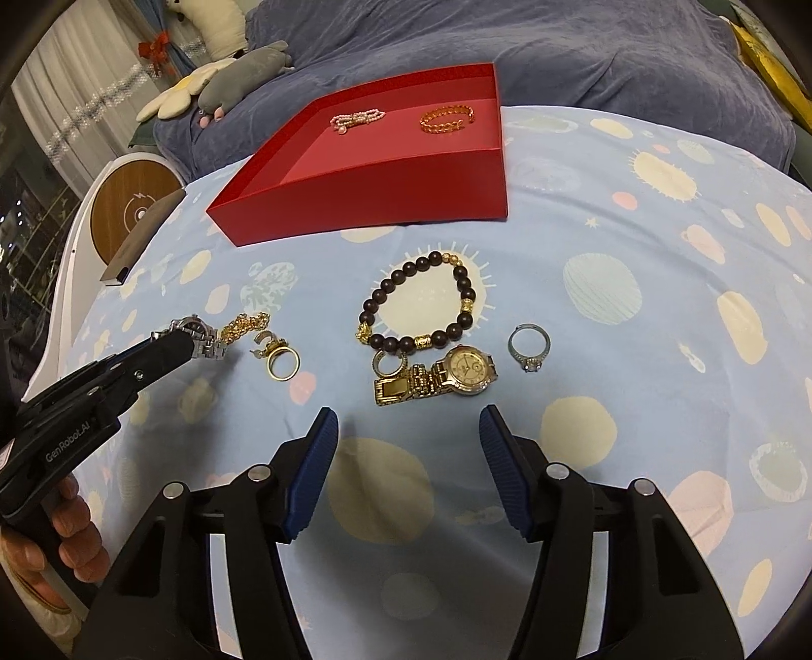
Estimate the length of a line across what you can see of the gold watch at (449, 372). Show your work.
Actual size ~ 5.6 cm
Edges: (377, 378), (495, 369)
Size in the image = sqrt((495 - 377)**2 + (378 - 369)**2) = 118 px
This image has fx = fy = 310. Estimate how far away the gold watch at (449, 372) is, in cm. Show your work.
Distance = focal length * actual size / size in the image = 310 * 5.6 / 118 = 14.7 cm
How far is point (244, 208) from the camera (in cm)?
21.0
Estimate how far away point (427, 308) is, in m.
0.165
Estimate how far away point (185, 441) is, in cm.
16.3
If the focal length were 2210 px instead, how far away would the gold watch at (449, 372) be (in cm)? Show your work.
Distance = focal length * actual size / size in the image = 2210 * 5.6 / 118 = 104.9 cm
